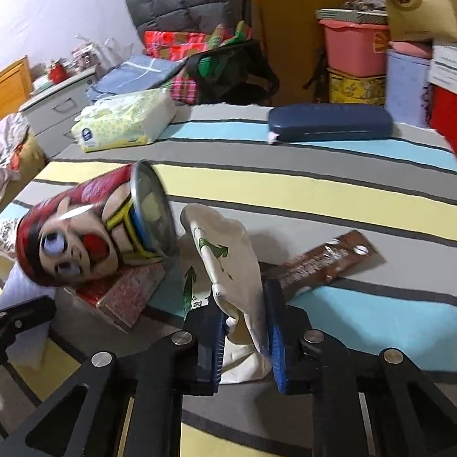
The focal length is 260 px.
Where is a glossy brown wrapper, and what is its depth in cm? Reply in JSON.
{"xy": [327, 258], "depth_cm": 15.2}
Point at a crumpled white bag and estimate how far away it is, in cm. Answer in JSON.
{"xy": [227, 258], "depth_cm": 10.7}
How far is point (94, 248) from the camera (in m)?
0.103
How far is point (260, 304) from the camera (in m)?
0.106
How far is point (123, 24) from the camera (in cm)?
99.2
